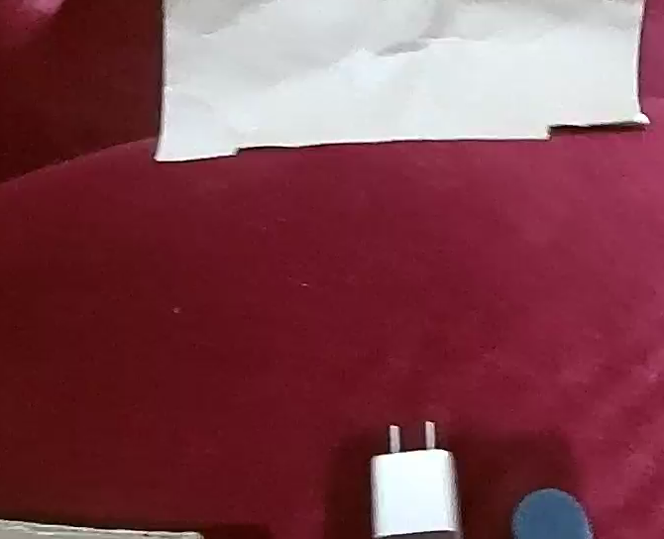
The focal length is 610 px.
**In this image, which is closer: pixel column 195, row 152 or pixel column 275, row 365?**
pixel column 275, row 365

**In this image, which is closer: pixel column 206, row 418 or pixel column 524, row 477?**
pixel column 524, row 477

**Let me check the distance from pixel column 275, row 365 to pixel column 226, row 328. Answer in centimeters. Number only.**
3.5

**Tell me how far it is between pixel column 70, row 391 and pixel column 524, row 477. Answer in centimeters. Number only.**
22.1

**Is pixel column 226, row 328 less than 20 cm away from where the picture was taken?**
No

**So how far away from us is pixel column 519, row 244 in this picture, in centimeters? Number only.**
28.3

